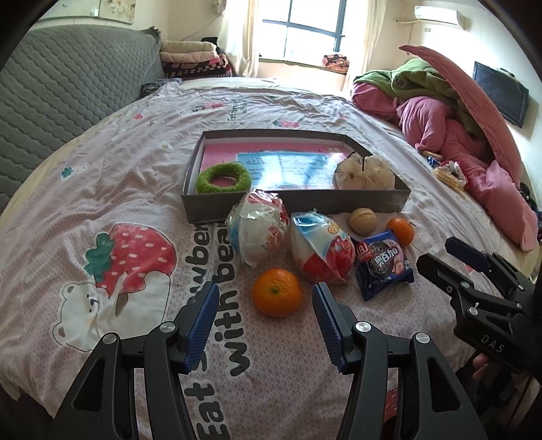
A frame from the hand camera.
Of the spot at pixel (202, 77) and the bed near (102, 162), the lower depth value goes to the bed near (102, 162).
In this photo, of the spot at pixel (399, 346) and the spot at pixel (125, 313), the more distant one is the spot at pixel (125, 313).
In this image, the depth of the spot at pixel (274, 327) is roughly 0.151 m.
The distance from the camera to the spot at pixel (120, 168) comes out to 0.289 m.
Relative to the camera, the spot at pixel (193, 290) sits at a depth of 0.166 m.
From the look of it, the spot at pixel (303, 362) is 0.132 m from the camera.
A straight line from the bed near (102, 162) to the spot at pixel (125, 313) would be 0.339 m long.
